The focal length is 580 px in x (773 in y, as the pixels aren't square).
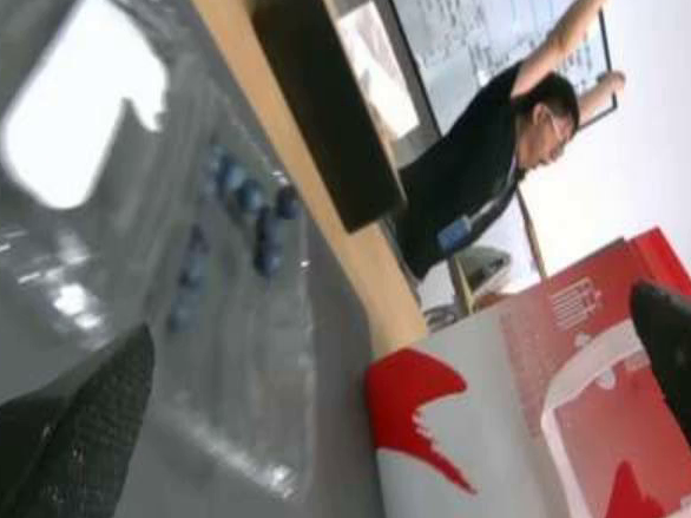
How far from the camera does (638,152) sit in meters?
3.08

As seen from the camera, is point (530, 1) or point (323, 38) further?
point (530, 1)

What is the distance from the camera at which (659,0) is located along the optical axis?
2705mm

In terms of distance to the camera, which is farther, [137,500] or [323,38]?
[323,38]

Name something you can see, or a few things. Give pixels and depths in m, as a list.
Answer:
- lid (76, 119): 0.277 m

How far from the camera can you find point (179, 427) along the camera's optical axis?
278 mm

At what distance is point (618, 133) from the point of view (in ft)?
9.95

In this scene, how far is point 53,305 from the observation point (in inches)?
8.92

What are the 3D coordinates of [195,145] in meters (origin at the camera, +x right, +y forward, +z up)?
(-0.103, 0.389, 0.057)

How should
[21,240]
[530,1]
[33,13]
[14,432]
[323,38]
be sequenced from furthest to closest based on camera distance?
1. [530,1]
2. [323,38]
3. [33,13]
4. [21,240]
5. [14,432]

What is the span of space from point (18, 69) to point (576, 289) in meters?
0.43

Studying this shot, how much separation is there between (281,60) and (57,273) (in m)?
0.43

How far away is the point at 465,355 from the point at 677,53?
2.87 metres

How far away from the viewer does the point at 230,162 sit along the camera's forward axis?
42.6 cm

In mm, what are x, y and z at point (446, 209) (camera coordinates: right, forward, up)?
(362, 2062, 131)

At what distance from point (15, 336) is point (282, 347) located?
0.22 m

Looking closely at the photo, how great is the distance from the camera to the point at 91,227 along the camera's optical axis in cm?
26.3

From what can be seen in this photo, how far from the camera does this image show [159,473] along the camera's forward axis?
10.03 inches
